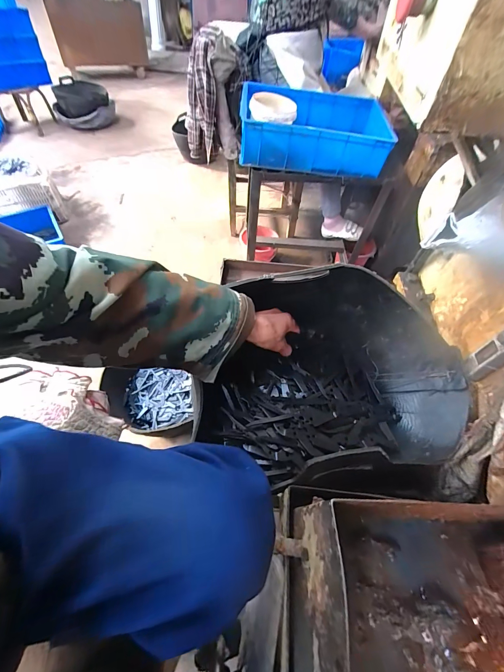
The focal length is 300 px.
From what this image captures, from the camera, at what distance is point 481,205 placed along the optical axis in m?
0.467

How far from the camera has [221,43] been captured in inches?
43.54

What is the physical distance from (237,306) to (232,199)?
1574 millimetres

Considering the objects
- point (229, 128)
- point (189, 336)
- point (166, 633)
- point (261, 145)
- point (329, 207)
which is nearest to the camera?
point (166, 633)

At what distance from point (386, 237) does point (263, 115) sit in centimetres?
94.6

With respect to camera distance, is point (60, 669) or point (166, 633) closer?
point (166, 633)

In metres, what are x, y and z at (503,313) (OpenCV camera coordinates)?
(0.372, -0.033, 0.441)

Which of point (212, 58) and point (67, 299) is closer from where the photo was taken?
point (67, 299)

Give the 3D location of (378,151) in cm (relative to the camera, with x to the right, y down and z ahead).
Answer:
(43.1, -62.9, 101.6)

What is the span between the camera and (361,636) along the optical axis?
34.3cm

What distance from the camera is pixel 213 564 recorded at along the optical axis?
210 millimetres

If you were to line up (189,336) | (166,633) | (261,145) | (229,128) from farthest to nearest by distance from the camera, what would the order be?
(229,128)
(261,145)
(189,336)
(166,633)

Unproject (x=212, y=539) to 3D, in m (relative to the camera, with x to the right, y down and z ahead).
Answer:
(-0.029, 0.148, 0.217)

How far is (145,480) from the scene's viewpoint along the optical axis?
0.239m

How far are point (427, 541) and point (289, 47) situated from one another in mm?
1584

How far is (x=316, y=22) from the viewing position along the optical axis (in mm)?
1179

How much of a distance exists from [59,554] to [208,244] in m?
1.981

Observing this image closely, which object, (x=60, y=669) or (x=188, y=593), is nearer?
(x=188, y=593)

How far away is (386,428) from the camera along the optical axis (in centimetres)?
52.7

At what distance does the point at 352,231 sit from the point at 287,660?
1.644 metres

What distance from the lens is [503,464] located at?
0.364 meters

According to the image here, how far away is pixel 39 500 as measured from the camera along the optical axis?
9.16 inches

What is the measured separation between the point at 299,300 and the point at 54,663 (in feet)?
2.452
